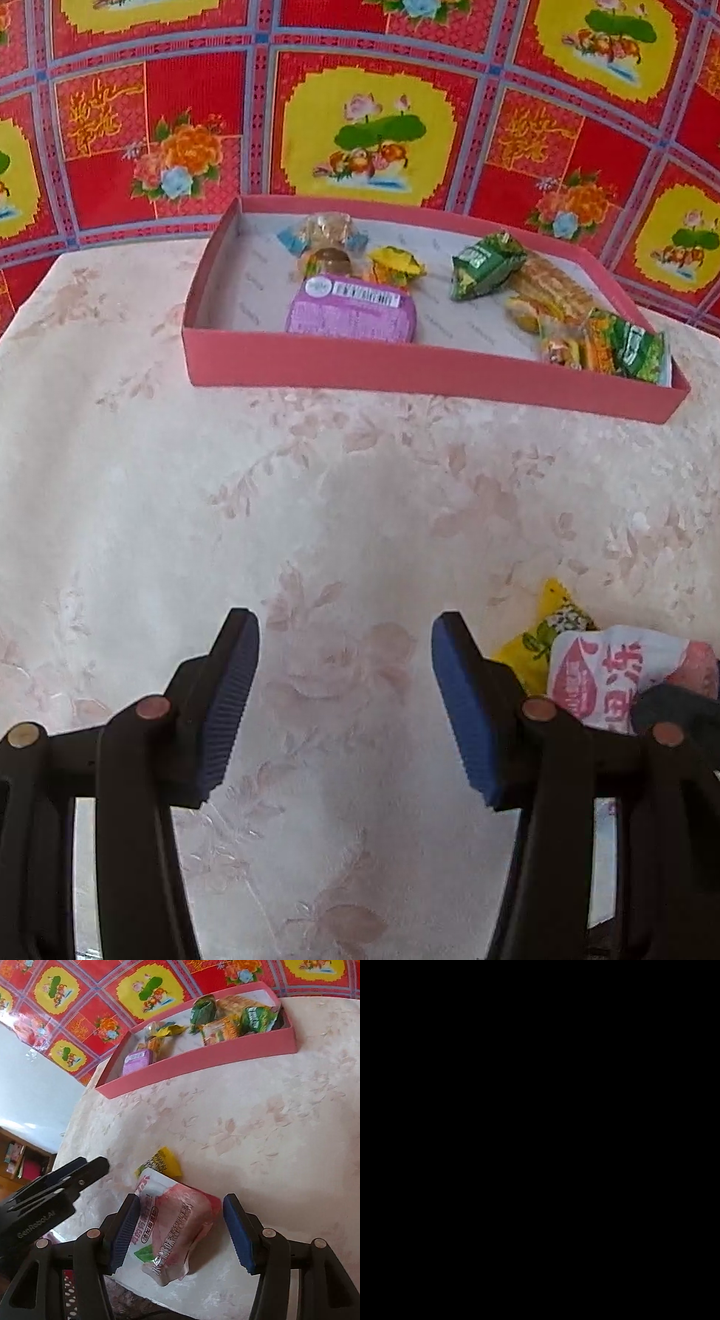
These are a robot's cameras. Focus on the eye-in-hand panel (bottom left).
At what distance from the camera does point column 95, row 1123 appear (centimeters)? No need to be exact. 28
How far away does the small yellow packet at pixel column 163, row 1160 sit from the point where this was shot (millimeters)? 154
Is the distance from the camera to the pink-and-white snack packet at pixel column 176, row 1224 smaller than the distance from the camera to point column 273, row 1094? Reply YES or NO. YES.
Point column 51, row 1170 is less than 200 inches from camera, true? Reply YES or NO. YES.
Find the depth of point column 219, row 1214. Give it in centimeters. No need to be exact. 12
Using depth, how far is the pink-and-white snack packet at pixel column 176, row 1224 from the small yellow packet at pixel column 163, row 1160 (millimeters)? 64
